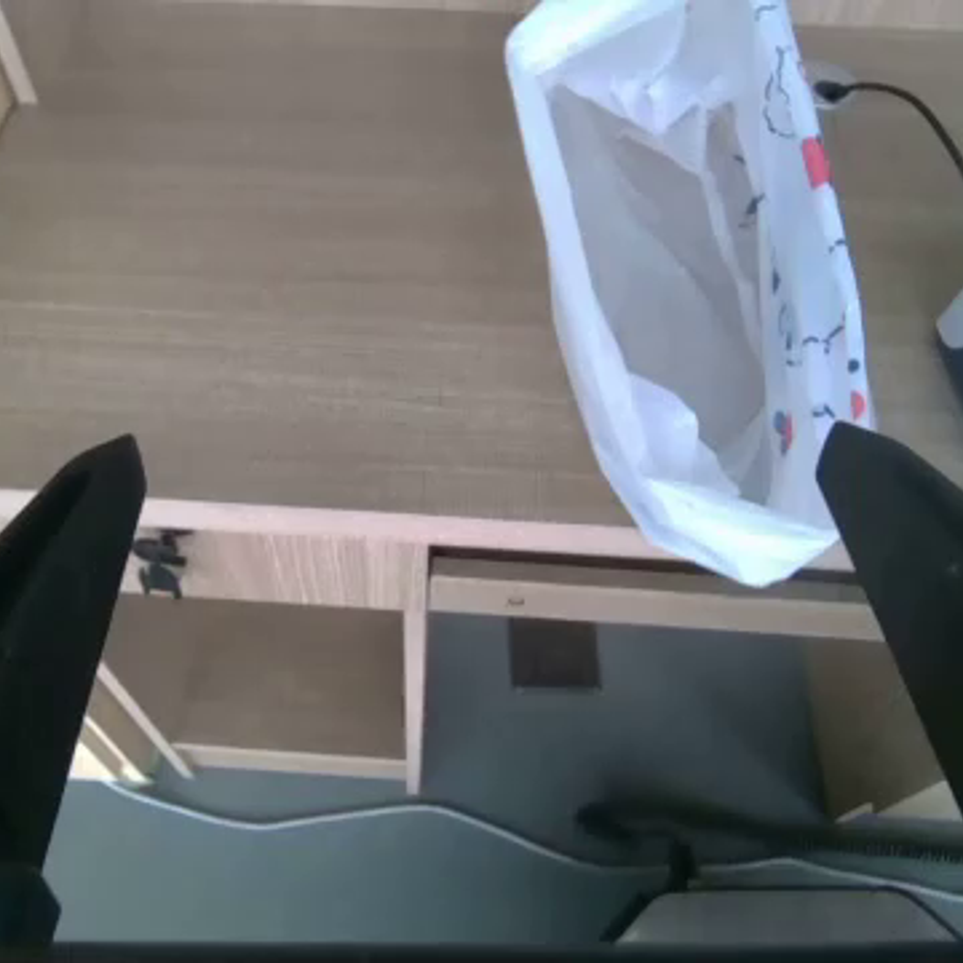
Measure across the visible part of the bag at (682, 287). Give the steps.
Physical span ≈ 13.0 cm
Edges: (556, 311), (848, 257)
Span in the image = √((848 - 556)² + (311 - 257)²) = 297 px
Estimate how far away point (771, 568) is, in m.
0.390
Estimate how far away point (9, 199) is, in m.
0.574
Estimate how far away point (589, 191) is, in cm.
51.9
